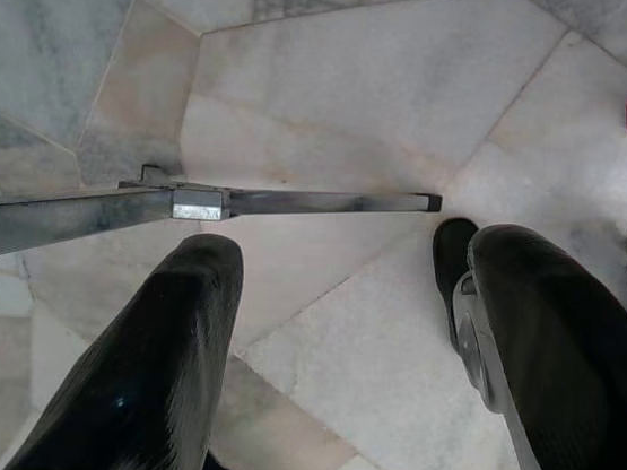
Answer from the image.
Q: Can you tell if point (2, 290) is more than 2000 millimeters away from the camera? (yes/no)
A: no
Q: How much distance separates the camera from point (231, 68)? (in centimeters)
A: about 64 centimeters
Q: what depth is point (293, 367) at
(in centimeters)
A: about 68 centimeters
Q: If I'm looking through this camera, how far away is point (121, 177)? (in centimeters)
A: about 70 centimeters
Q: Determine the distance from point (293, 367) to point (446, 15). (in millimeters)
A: about 532 millimeters
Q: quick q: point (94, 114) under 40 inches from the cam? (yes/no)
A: yes
